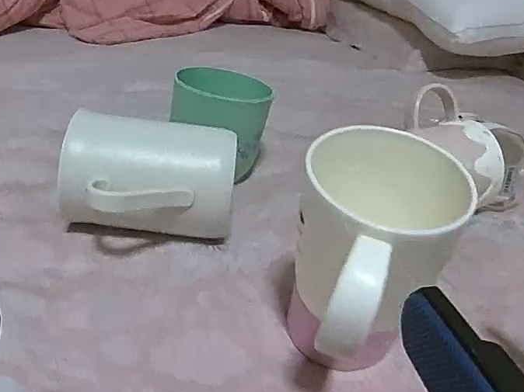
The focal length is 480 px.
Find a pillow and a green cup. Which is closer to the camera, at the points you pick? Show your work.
Pillow: pixel (464, 8), depth ≈ 84.3 cm
Green cup: pixel (231, 109), depth ≈ 39.3 cm
Compare the depths: 39.3 < 84.3
Closer to the camera: green cup
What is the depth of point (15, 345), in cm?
20.7
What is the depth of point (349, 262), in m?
0.159
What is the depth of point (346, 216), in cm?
16.8
